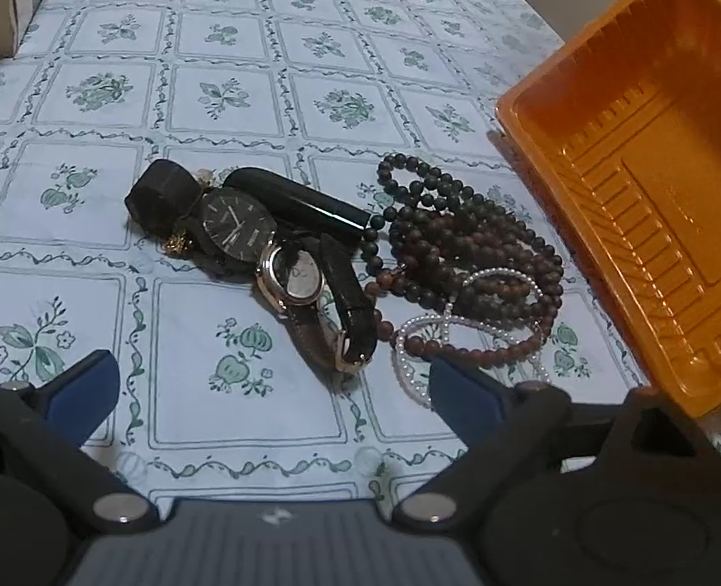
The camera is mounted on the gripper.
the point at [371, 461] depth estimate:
194 mm.
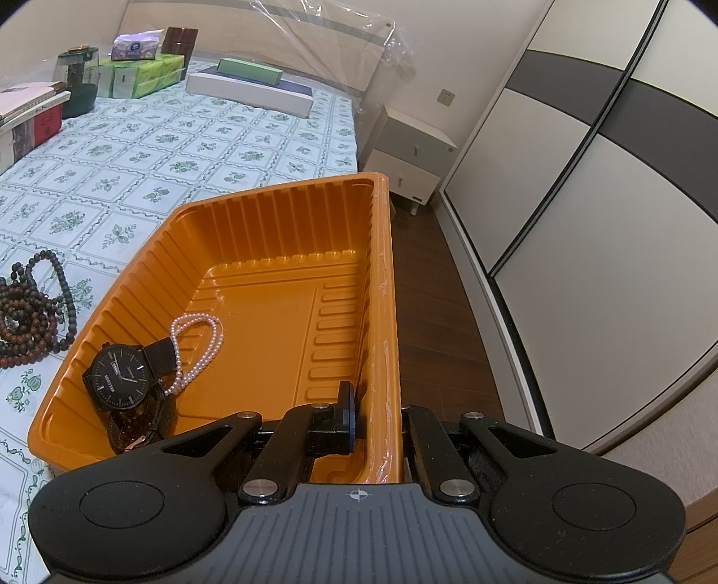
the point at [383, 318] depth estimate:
138 mm.
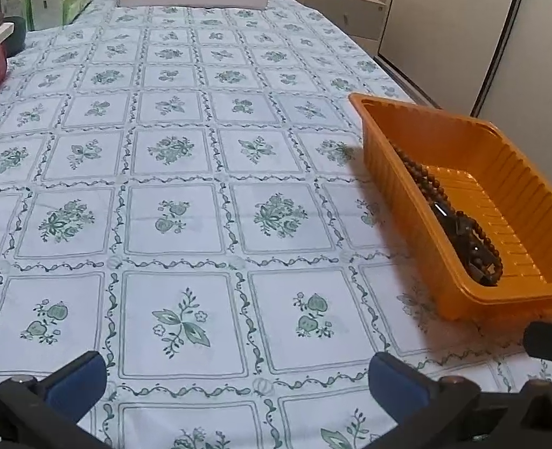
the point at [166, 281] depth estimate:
258 mm.
